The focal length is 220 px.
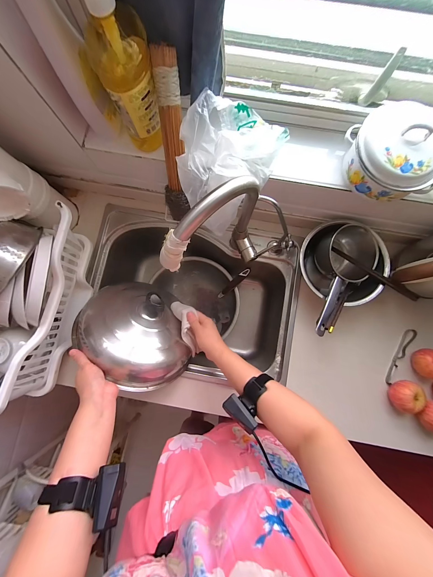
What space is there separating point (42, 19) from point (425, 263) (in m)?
0.78

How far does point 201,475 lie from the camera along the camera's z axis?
40.2 cm

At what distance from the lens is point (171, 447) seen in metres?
0.49

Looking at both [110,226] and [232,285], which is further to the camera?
[232,285]

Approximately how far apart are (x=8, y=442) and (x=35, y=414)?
104 mm

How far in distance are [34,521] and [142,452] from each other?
1.13 m

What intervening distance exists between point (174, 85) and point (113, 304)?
1.431 ft

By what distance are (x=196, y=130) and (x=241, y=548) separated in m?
0.56

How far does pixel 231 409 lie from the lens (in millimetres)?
413

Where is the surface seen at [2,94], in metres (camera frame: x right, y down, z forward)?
(-0.403, -0.367, 0.410)

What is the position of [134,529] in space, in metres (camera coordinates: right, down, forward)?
(-0.142, 0.418, 0.377)

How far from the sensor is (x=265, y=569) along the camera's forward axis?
0.20 m

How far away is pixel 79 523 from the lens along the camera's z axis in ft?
0.95

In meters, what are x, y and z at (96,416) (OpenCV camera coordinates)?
(-0.207, 0.221, 0.374)

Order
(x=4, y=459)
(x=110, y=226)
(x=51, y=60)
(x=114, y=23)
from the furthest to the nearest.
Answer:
(x=4, y=459) → (x=110, y=226) → (x=51, y=60) → (x=114, y=23)

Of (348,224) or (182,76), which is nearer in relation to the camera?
(182,76)

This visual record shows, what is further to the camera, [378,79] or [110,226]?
[110,226]

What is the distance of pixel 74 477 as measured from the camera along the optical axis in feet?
1.03

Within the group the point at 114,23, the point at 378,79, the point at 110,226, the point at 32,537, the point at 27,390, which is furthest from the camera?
the point at 110,226

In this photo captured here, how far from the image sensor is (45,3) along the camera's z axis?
285mm

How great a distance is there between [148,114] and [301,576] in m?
0.63

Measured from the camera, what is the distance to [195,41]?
0.33 meters

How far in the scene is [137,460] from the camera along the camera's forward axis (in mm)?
1205
